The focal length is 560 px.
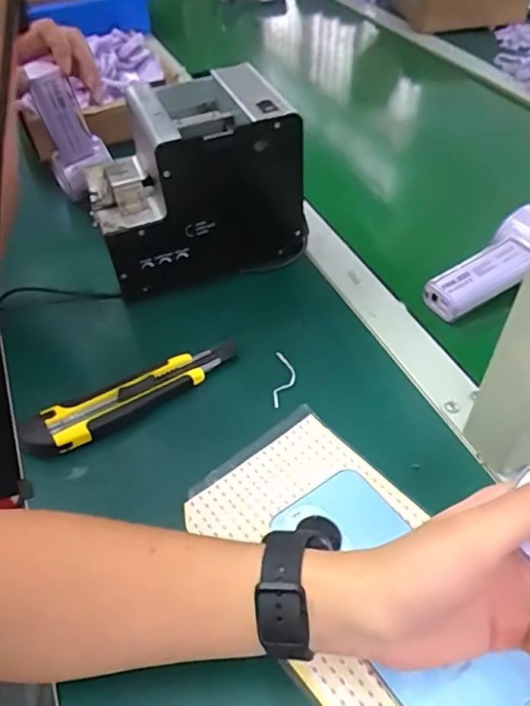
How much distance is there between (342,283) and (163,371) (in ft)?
0.65

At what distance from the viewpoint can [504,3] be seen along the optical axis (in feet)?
3.41

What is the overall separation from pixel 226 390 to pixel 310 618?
0.21 meters

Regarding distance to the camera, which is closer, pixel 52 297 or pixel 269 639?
pixel 269 639

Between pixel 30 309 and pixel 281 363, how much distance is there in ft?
0.81

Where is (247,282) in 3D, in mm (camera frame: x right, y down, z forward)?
(-17, -68, 539)

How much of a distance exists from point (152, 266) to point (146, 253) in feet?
0.06

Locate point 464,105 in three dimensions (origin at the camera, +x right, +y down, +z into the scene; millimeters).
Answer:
(441, -547, 1232)

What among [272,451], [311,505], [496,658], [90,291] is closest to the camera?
[496,658]

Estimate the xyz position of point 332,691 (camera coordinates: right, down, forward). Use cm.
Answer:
(3.6, 18.0, 29.6)

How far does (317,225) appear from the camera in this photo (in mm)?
551

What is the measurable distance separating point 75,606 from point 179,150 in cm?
32.7

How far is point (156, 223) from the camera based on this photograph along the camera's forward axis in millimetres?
469

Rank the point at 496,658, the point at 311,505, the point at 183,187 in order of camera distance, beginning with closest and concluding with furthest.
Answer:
the point at 496,658 → the point at 311,505 → the point at 183,187

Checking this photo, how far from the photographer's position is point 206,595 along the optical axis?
27.8 centimetres

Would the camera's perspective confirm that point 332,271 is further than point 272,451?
Yes

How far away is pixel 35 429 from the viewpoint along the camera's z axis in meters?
0.40

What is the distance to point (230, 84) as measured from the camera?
55.9cm

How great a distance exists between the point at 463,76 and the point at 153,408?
3.593 feet

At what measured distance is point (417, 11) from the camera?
1071 mm

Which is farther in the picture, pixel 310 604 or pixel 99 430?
pixel 99 430

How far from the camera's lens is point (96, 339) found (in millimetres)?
529

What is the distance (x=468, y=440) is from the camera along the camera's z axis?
40.6 centimetres
